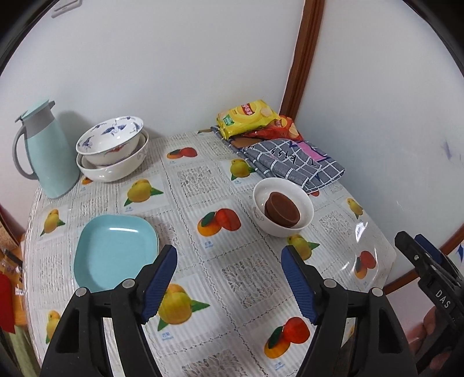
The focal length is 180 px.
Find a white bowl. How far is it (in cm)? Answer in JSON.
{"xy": [278, 228], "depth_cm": 27.3}
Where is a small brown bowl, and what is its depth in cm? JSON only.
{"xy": [283, 207], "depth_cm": 31.3}
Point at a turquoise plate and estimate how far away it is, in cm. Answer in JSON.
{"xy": [113, 252], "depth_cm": 23.9}
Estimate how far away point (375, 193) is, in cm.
46.5
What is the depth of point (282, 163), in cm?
39.4
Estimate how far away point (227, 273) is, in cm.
26.8
